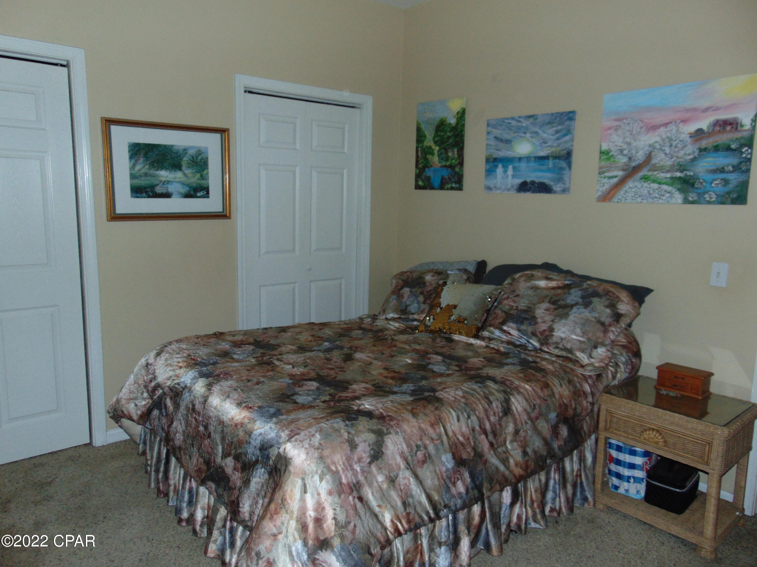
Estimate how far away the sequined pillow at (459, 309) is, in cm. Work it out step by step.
Opposite edges: (418, 330), (501, 286)
Actual size ≈ 56.3 cm
Apparent size = √((501 - 418)² + (330 - 286)²) = 94 px
Focal length ≈ 550 px
Distance from the camera = focal length · actual size / apparent size = 550 · 56.3 / 94 = 329.4 cm
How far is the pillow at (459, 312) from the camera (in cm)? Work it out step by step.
Opposite edges: (418, 330), (501, 286)
Actual size ≈ 56.4 cm
Apparent size = √((501 - 418)² + (330 - 286)²) = 94 px
Distance from the camera = focal length · actual size / apparent size = 550 · 56.4 / 94 = 330.0 cm
